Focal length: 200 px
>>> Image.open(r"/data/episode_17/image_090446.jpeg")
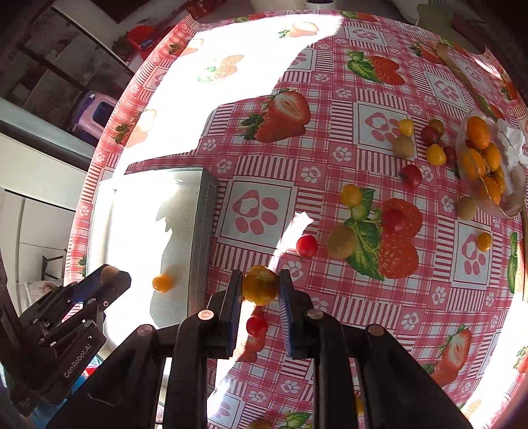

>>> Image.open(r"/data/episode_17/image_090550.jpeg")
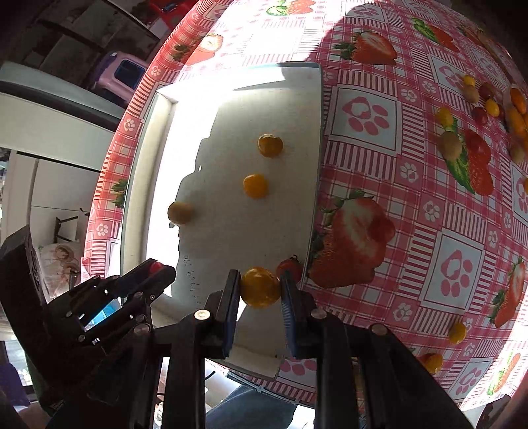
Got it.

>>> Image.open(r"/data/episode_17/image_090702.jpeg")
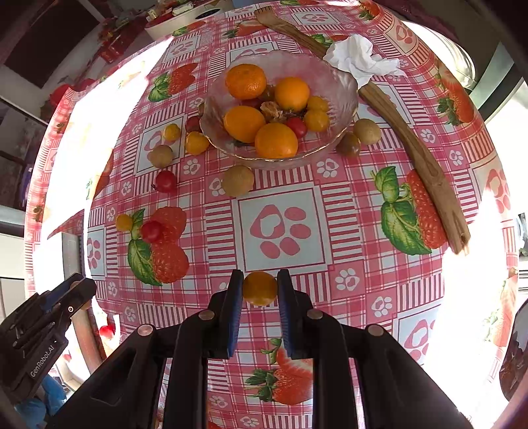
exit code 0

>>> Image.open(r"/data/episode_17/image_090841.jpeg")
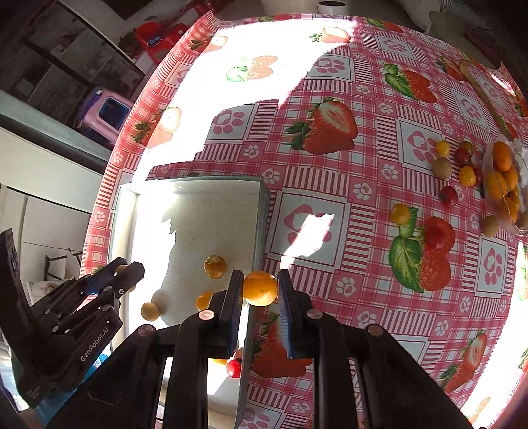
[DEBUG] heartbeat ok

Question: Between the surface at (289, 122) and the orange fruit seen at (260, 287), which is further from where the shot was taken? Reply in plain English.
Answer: The surface at (289, 122).

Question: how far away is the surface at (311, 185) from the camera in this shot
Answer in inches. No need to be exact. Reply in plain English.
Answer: Maybe 8 inches.

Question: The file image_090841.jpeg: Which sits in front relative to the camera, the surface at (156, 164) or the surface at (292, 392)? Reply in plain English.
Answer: I'd say the surface at (292, 392).

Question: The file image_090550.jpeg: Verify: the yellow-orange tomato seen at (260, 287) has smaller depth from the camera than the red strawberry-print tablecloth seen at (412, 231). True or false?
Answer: True.

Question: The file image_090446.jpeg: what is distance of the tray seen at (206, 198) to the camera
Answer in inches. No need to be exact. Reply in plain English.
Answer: Looks like 7 inches.

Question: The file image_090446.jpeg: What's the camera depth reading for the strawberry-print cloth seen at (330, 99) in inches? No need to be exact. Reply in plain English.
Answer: That's 8 inches.

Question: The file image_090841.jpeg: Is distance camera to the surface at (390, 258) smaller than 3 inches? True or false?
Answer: False.

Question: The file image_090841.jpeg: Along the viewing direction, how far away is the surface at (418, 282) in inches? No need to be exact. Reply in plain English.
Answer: Roughly 6 inches.

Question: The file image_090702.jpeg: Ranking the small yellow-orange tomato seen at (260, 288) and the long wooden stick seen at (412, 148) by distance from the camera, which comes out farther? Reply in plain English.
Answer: My answer is the long wooden stick.

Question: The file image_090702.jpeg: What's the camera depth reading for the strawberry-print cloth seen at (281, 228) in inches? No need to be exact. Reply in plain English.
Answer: It's about 6 inches away.

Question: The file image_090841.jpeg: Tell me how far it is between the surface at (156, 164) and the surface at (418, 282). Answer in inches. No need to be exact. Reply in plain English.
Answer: I get 14 inches.

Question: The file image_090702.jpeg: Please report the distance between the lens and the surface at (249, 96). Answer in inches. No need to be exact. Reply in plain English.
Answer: Its depth is about 6 inches.

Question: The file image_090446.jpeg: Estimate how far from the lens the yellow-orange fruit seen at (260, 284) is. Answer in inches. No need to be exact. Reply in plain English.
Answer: 4 inches, roughly.

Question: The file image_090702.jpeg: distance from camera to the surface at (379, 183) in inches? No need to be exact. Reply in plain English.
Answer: It's roughly 6 inches from the lens.

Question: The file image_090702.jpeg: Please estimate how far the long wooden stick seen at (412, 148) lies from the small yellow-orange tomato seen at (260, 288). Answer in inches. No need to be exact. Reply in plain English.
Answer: Straight line: 7 inches.

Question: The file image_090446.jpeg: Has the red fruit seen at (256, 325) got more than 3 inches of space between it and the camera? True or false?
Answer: True.

